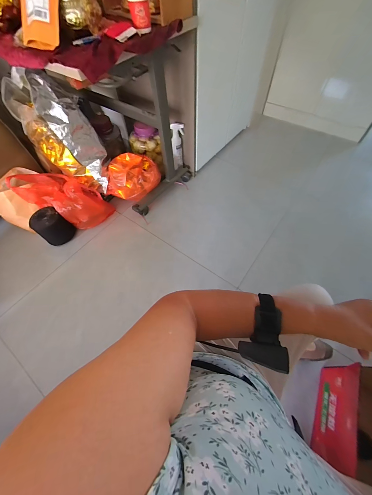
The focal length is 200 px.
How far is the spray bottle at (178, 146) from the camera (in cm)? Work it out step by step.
Opposite edges: (176, 122), (176, 169)
Real size ≈ 29.0 cm
Apparent size = 169 - 122 = 47 px
Depth = focal length × real size / apparent size = 200 × 29.0 / 47 = 123.4 cm
